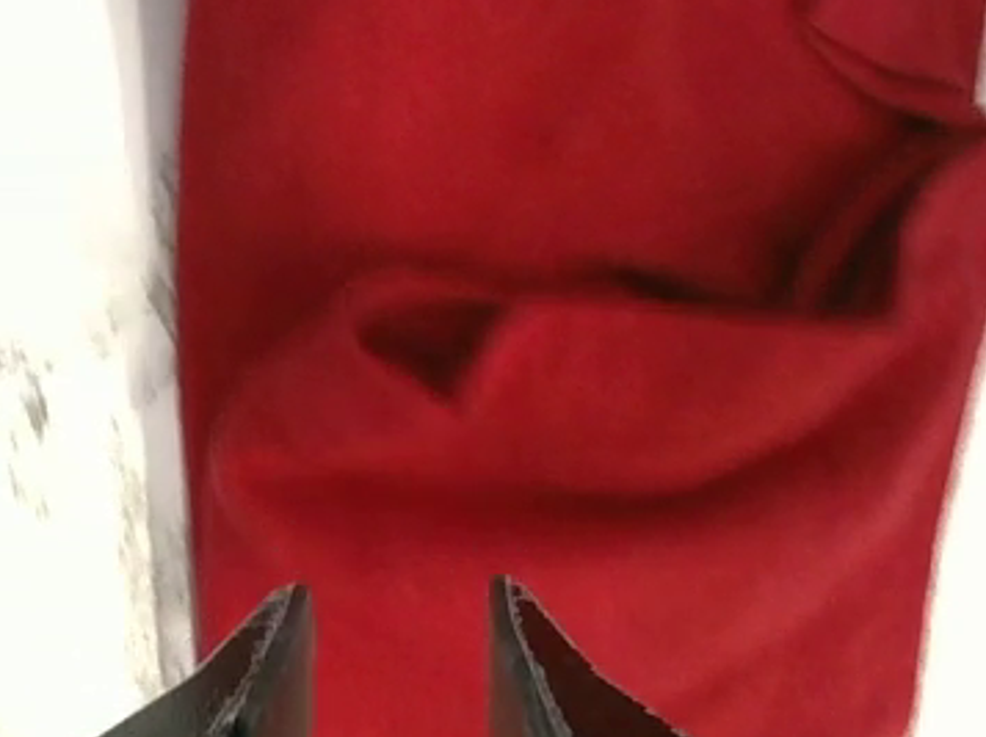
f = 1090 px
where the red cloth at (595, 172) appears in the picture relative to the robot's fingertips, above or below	above
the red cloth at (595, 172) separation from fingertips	0.116 m
